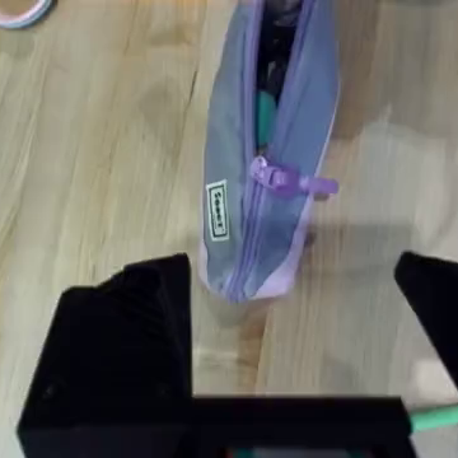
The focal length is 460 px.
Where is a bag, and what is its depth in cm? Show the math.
Location: (266, 140)
Edge pixels: (207, 147), (323, 153)
Size in pixels = √((323 - 207)² + (153 - 147)²) = 116 px
Real size ≈ 7.5 cm
Depth = focal length · real size / size in pixels = 460 · 7.5 / 116 = 29.7 cm
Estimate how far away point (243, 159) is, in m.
0.282
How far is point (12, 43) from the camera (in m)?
0.427
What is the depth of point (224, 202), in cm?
29.3
